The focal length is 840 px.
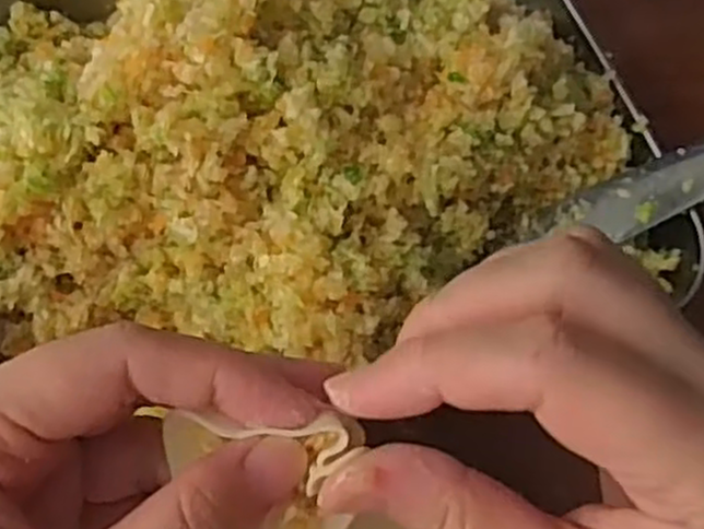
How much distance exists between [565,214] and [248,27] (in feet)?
0.407

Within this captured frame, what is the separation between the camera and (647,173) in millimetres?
288

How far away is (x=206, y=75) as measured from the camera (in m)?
0.253

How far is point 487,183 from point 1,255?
0.522 feet

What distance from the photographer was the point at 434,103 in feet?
0.899

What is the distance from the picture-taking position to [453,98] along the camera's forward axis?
27.3 centimetres

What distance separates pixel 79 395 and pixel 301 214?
4.18 inches

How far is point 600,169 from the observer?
29.4 centimetres

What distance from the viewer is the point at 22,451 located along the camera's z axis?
17.2 centimetres

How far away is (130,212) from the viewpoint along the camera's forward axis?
0.851 feet

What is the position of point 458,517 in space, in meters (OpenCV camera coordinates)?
(0.022, 0.053, 0.183)

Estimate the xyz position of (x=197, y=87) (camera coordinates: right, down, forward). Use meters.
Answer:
(-0.049, -0.055, 0.253)

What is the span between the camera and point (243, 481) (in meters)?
0.182

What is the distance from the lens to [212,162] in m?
0.257

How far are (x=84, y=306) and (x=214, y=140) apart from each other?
74 millimetres

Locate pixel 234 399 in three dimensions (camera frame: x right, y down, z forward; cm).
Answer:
(-2.6, 2.9, 18.4)
